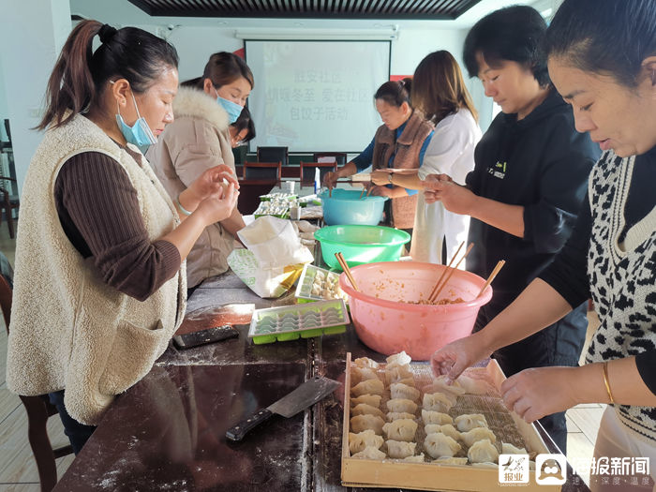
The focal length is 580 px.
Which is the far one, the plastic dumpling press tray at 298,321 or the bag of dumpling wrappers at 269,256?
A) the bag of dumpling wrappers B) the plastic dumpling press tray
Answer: A) the bag of dumpling wrappers
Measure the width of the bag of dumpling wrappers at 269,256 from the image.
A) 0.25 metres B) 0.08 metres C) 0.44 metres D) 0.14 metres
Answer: A) 0.25 metres
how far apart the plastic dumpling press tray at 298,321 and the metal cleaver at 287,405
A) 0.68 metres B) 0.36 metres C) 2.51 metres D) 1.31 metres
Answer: B) 0.36 metres
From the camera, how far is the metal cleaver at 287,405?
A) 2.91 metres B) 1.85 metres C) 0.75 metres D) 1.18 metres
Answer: D) 1.18 metres
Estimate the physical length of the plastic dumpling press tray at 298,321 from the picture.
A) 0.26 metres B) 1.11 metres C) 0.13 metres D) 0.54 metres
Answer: A) 0.26 metres
